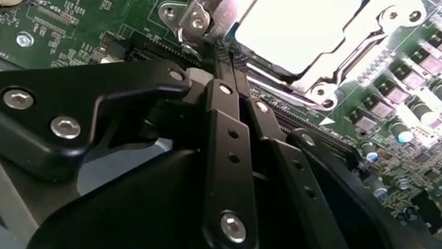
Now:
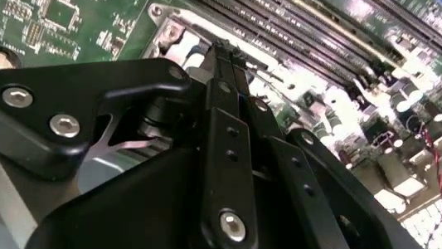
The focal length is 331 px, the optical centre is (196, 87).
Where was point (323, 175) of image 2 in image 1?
on the gripper
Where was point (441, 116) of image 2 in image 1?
out of view
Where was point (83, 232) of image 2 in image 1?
on the gripper
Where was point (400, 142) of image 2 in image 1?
out of view
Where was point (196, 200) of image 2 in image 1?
on the gripper
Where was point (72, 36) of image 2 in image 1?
out of view
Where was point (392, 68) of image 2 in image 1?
out of view
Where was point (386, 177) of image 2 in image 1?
out of view
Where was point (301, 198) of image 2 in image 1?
on the gripper
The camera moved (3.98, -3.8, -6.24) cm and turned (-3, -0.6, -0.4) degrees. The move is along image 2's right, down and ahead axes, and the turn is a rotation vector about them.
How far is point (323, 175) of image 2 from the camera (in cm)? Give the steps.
In image 1: it moves with the camera, so can't triangulate
Depth ≈ 10.3 cm
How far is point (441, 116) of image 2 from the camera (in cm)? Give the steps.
In image 1: out of view, so can't triangulate
Depth ≈ 20.3 cm
